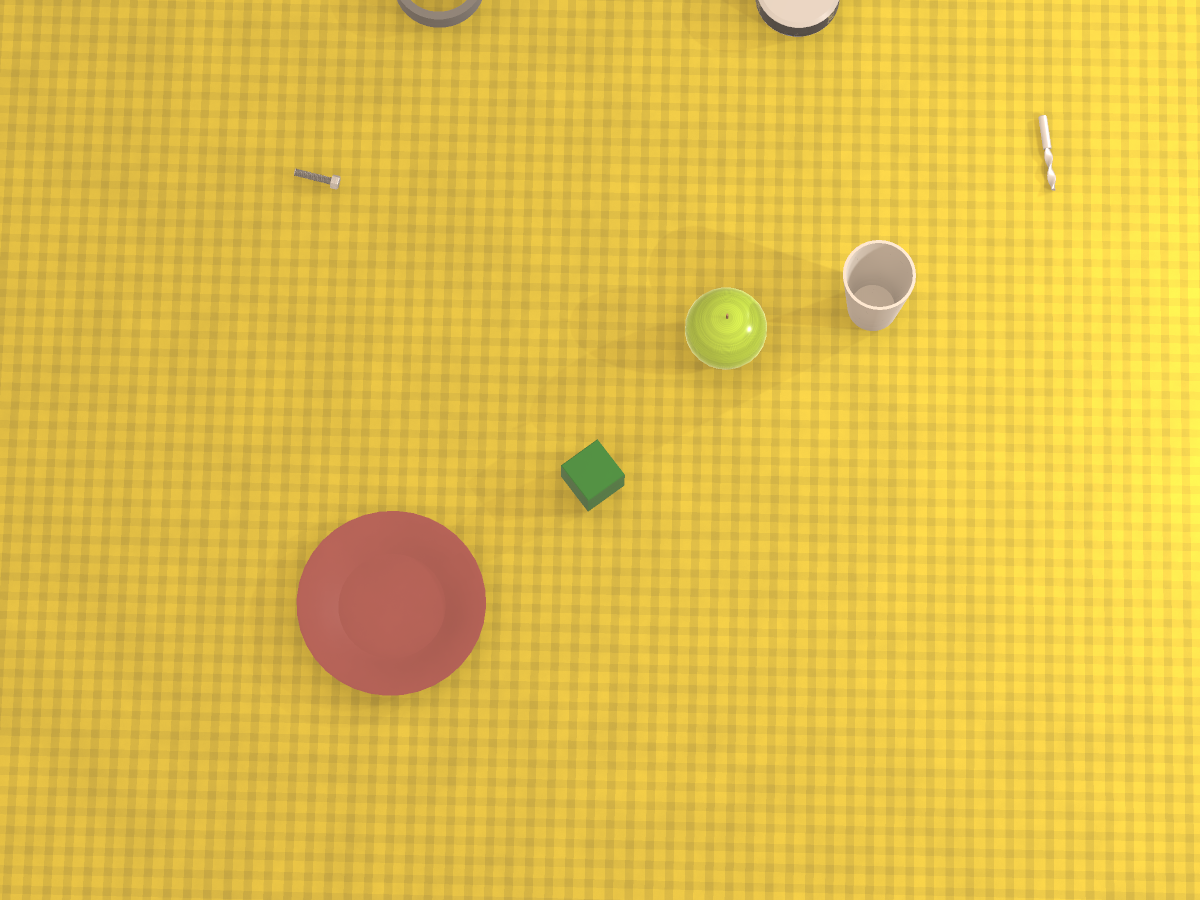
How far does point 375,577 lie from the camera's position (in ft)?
14.481

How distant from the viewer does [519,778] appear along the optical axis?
14.329 feet

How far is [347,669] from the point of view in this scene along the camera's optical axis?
4380 mm

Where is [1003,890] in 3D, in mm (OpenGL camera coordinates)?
(386, -422, -4341)

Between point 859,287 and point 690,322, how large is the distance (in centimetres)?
18.2

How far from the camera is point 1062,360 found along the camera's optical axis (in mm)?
4477

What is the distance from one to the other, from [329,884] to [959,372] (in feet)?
2.618

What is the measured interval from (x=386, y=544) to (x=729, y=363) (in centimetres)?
37.8

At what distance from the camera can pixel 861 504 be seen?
174.75 inches

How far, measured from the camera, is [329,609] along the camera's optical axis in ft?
14.441

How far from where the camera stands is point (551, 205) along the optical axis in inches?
177.81

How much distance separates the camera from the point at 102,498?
443.7cm

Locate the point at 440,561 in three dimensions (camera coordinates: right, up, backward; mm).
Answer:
(-155, -109, -4413)

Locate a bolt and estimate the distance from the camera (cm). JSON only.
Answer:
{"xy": [319, 178], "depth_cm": 451.3}

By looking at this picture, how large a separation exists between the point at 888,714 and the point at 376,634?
0.502 metres
